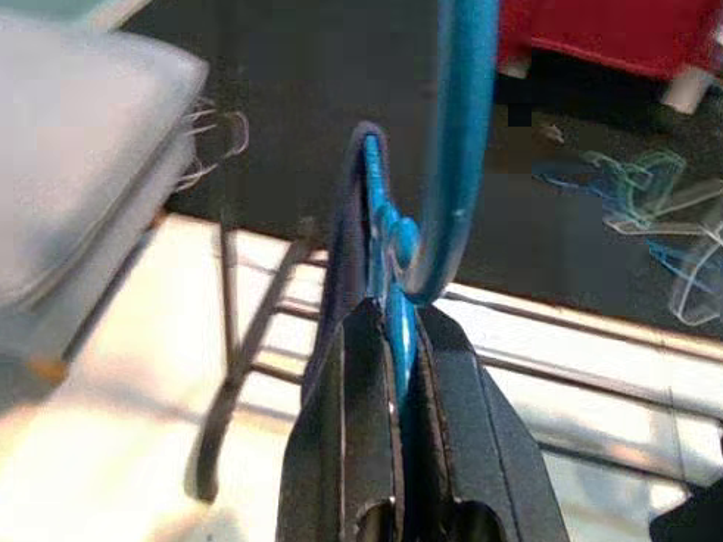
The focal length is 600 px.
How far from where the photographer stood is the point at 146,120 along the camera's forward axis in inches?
32.83

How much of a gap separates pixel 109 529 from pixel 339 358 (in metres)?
0.87

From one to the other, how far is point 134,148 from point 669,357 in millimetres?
967

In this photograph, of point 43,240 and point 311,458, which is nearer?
point 311,458

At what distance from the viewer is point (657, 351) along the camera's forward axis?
3.554ft

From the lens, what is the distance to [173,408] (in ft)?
3.02

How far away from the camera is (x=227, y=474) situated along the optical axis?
2.842ft

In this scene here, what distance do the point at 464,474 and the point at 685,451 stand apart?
1.07 metres

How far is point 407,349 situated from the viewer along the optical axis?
8.3 cm

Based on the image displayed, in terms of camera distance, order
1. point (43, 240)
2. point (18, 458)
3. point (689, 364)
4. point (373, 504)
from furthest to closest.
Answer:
1. point (689, 364)
2. point (18, 458)
3. point (43, 240)
4. point (373, 504)

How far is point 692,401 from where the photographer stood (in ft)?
3.36

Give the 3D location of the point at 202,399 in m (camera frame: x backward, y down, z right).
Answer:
(-0.933, 0.202, -0.249)

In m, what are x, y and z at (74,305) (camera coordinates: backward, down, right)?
(-0.794, 0.047, -0.389)

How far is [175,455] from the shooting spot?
87.3cm

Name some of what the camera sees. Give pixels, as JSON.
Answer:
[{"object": "blue hanger", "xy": [468, 84]}]

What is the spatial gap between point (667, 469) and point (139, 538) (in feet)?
2.58

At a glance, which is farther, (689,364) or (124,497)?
(689,364)

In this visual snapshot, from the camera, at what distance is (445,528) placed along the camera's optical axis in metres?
0.07
